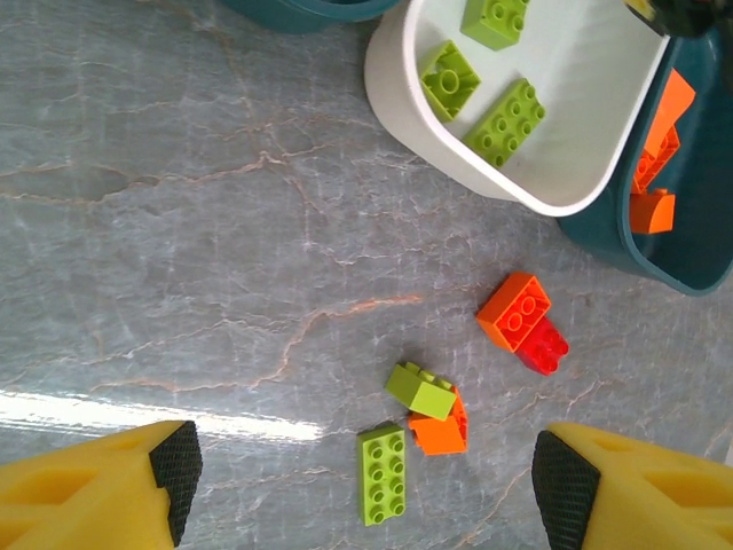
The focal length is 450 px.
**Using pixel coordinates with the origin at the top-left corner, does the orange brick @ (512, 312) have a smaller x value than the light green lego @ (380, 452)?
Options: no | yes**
no

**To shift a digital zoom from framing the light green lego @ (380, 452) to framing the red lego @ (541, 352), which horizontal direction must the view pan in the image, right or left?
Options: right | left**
right

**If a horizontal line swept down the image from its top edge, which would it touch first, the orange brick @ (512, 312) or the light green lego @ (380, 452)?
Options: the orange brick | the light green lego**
the orange brick

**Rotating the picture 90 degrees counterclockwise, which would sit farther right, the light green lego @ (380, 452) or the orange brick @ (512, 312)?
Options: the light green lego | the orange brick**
the light green lego

